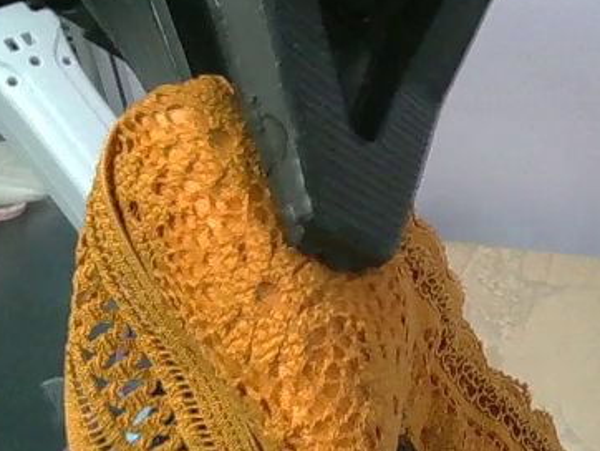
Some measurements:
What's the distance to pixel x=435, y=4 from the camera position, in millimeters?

98 millimeters.

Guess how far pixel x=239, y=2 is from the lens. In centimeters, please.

7.6 centimeters.

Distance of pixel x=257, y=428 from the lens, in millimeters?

78 millimeters.

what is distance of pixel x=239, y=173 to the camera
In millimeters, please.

81 millimeters.

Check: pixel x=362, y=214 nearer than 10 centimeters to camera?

Yes.

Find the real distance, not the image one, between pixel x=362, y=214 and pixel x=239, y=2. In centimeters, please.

2.8 centimeters.

